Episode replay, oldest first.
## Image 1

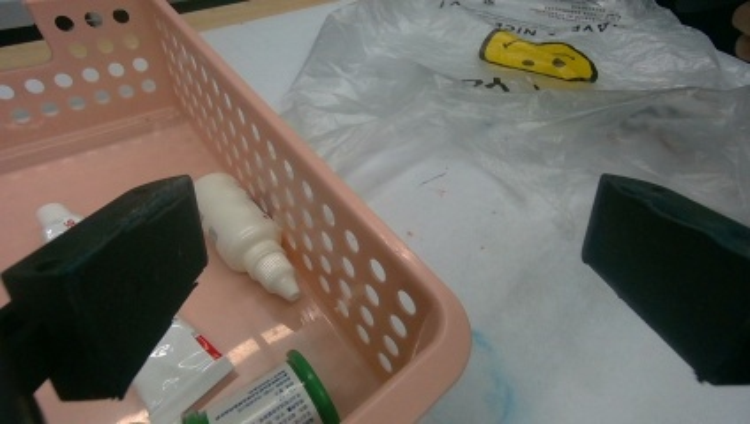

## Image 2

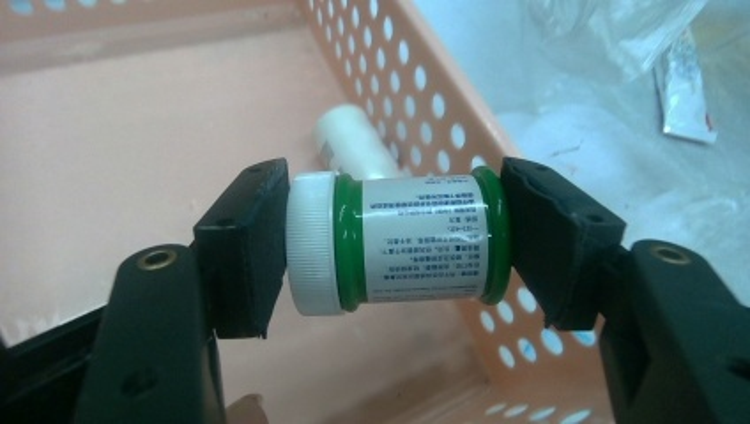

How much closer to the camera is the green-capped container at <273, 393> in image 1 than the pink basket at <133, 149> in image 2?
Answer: 6.3cm
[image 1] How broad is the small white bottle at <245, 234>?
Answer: 2.9cm
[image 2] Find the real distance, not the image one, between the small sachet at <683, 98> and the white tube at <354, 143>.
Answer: 23.7cm
